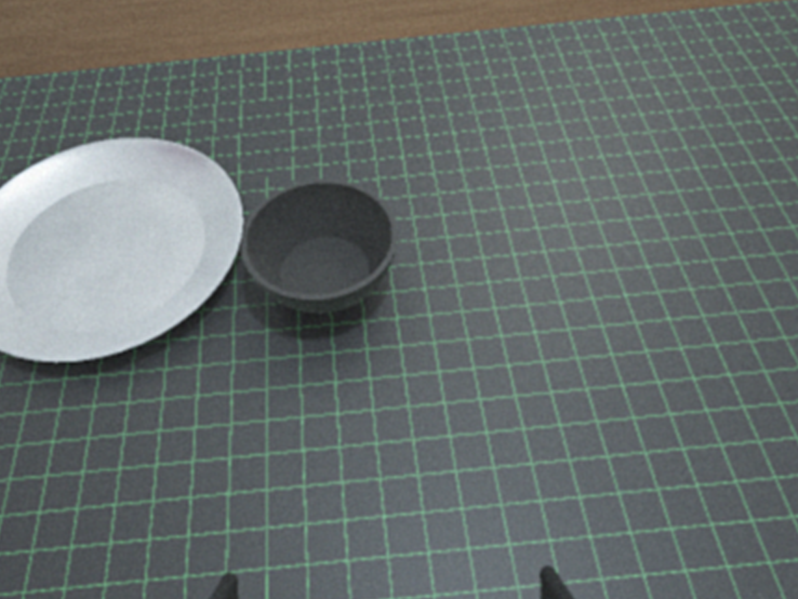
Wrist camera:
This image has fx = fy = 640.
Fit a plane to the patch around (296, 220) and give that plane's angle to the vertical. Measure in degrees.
28
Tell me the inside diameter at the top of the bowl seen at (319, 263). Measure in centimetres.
7.7
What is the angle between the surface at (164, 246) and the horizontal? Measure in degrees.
0
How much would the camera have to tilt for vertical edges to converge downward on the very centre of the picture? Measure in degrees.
36
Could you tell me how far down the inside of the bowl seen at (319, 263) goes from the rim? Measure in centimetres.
3.1
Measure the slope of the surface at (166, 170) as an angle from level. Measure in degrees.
22
